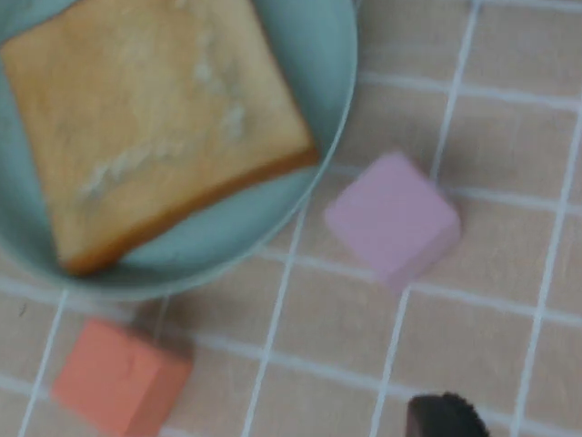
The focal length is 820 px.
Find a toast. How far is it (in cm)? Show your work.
Location: (164, 119)
Endpoints: (33, 157), (266, 41)
Size in the image = √((266 − 33)² + (157 − 41)²) = 260 px
Real size ≈ 11.3 cm
Distance = focal length × real size / size in the image = 820 × 11.3 / 260 = 35.6 cm
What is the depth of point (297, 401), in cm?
32.6
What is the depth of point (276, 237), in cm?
34.4
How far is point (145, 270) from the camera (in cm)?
35.2
